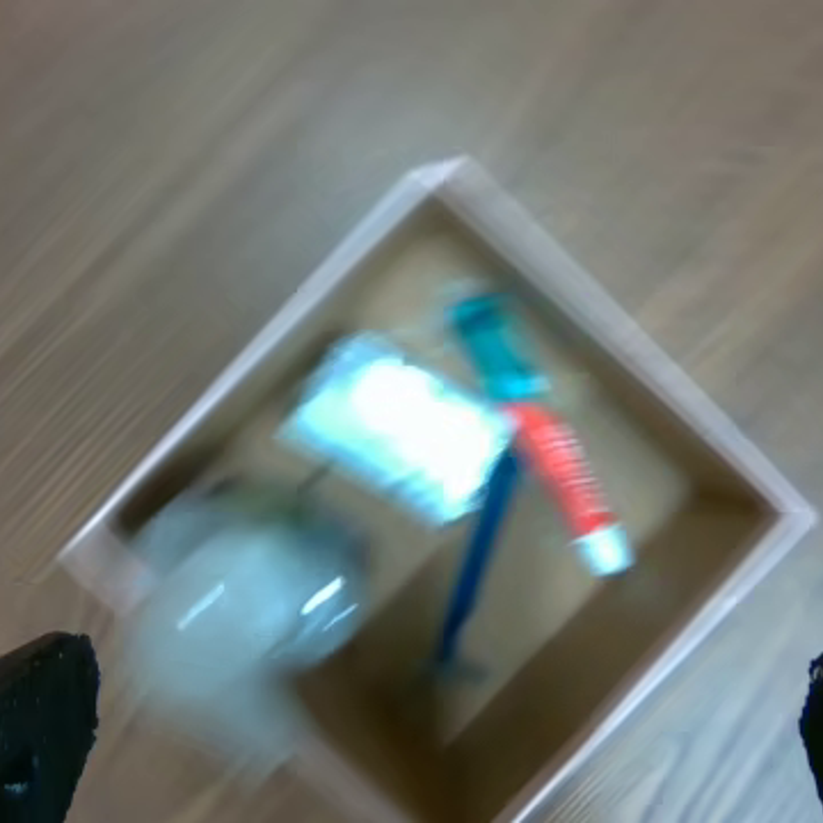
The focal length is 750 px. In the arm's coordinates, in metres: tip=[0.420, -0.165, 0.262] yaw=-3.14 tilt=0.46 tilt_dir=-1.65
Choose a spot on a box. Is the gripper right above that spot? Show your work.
Box: at (430, 750)
Spot straight below the gripper: (421, 487)
Error right in the image ~ 0.006 m
Error up in the image ~ -0.130 m
Image right, in the arm's axes = (cos(yaw), sin(yaw)) = (cos(-3.14), sin(-3.14)) = (-1.000, -0.002)
Image up, in the arm's axes = (-sin(yaw), cos(yaw)) = (0.002, -1.000)
Move = error right * image right + error up * image up = 0.006 * (-1.000, -0.002) + (-0.130) * (0.002, -1.000) = (-0.006, 0.130) m
Target = tip + move = (0.420, -0.165) + (-0.006, 0.130) = (0.414, -0.035) m
Length of the move = sqrt((-0.006)**2 + 0.130**2) = 0.130 m
Lined up (within 0.02 m)? 0.130 >= 0.02, so no
